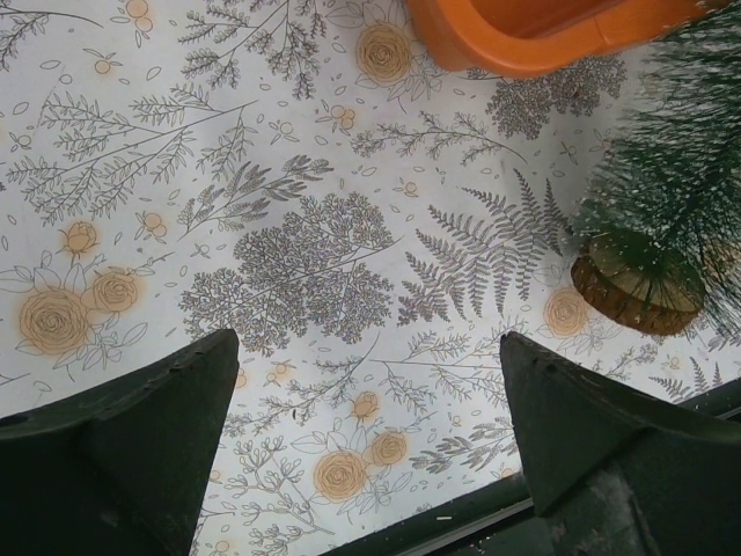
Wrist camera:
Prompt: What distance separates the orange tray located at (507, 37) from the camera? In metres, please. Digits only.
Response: 0.21

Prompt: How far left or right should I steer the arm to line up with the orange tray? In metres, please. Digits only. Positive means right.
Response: 0.07

